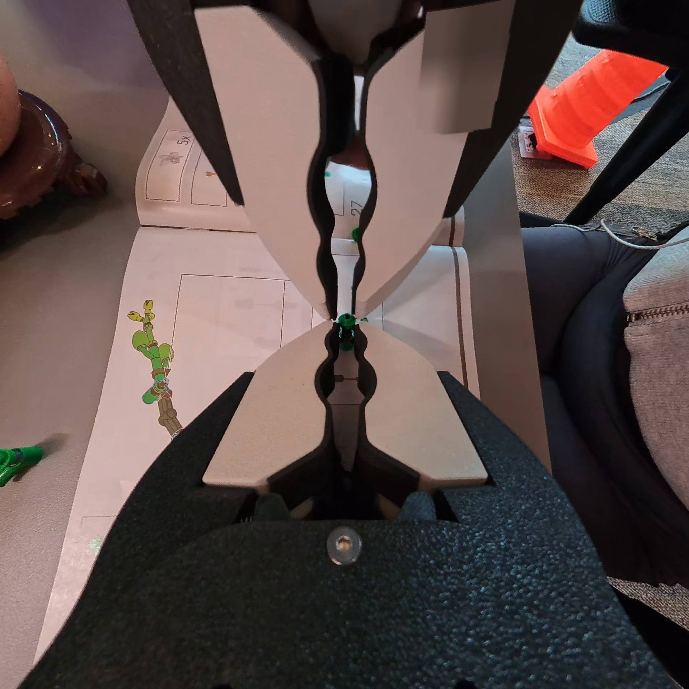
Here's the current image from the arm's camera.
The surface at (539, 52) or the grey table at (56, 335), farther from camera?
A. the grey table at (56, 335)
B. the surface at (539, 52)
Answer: A.
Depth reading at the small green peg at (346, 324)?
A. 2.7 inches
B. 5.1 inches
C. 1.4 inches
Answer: B.
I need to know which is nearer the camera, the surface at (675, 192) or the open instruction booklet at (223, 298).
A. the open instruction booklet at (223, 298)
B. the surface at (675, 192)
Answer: A.
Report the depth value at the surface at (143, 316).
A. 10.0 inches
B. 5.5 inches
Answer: B.
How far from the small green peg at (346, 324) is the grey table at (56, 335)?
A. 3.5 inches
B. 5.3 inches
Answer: B.
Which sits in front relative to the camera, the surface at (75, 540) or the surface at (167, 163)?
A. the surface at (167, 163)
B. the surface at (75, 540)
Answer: B.
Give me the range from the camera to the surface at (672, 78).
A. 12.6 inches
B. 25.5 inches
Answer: A.
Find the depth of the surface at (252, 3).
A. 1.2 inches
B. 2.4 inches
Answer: B.
